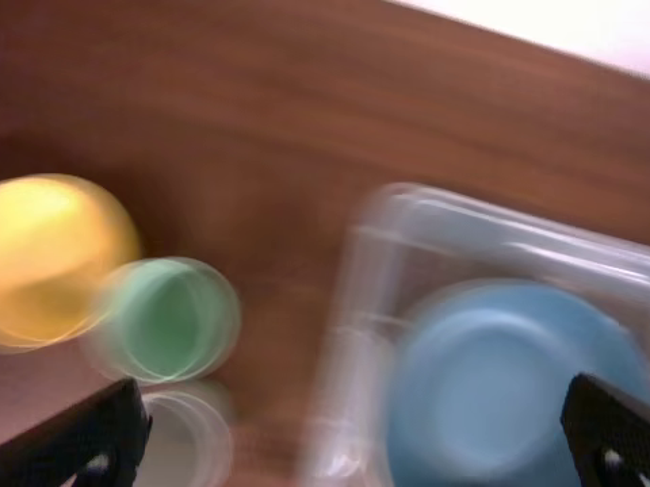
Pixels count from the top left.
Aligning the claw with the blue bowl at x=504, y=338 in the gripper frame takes 4.6in to the right and 6.0in down.
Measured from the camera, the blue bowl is 14.0in away.
